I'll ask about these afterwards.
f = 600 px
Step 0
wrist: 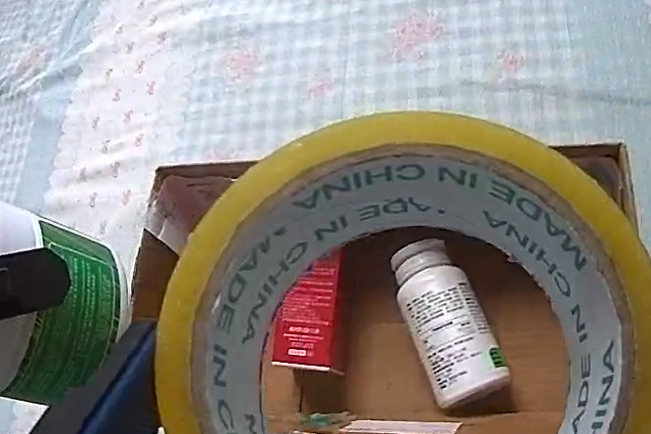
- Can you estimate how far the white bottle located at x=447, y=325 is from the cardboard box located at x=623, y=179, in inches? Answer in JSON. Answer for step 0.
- {"estimate_in": 5.4}
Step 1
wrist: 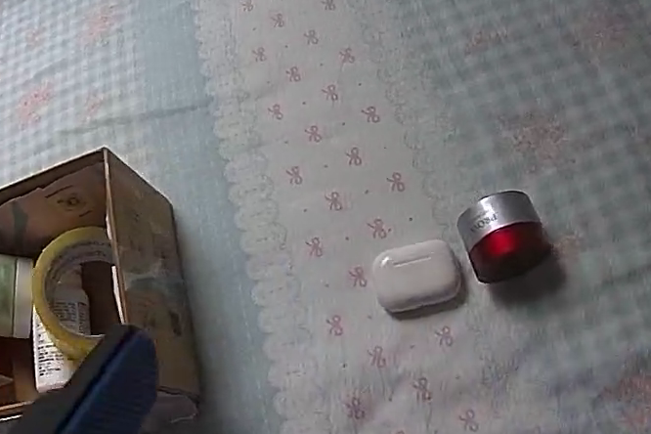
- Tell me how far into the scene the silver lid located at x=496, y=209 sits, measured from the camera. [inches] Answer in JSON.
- {"estimate_in": 15.0}
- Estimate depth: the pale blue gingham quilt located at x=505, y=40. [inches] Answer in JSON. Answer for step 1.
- {"estimate_in": 19.0}
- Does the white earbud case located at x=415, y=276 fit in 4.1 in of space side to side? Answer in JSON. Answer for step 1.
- {"estimate": true}
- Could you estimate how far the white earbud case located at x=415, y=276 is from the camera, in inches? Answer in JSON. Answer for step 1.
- {"estimate_in": 15.9}
